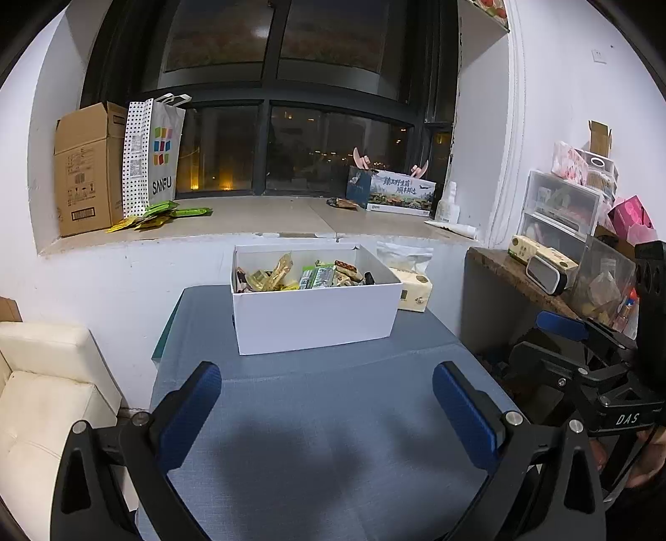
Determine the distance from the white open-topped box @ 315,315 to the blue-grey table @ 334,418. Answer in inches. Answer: Looks like 6.3 inches.
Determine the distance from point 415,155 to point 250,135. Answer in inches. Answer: Looks like 30.1 inches.
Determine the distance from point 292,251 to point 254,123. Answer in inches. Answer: Looks like 28.2 inches.
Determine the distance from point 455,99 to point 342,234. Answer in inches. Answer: Looks like 35.3 inches.
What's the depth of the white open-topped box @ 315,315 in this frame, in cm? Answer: Maybe 39.9 centimetres.
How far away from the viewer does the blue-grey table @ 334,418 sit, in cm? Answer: The blue-grey table @ 334,418 sits about 30.6 centimetres away.
